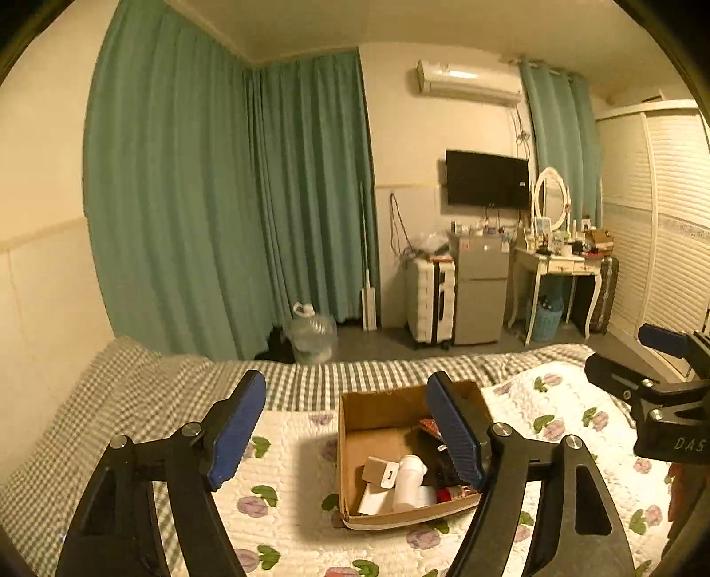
Question: Which one is farther, camera-wise: the small fridge near column 482, row 289 or the white bottle near column 408, row 482? Tell me briefly.
Answer: The small fridge, I'd say.

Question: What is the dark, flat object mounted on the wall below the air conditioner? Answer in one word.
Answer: Television

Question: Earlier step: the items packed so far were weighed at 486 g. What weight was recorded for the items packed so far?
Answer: The recorded weight was 486 g.

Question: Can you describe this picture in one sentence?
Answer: Black gripper jaws with blue pads are held over a bed with a floral quilted cover and an open box of small items, in a bedroom with green curtains, a fridge and a dressing table.

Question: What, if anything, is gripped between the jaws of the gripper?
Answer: Nothing; the jaws are open.

